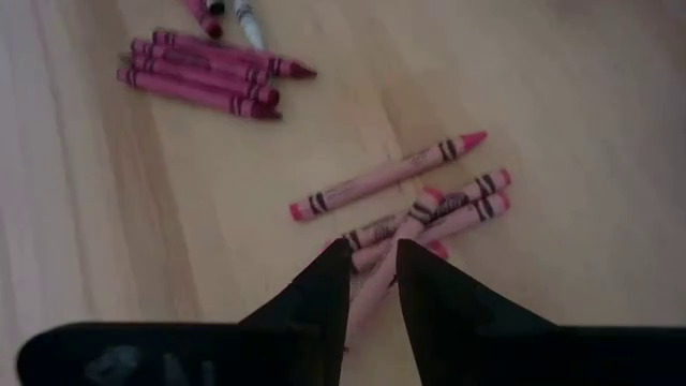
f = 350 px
As viewed by the camera, the gripper fingers sit, relative to the magenta crayon at pixel (284, 68), on the right.
Horizontally, the gripper falls on this side of the pink crayon at pixel (234, 69) in the photo: right
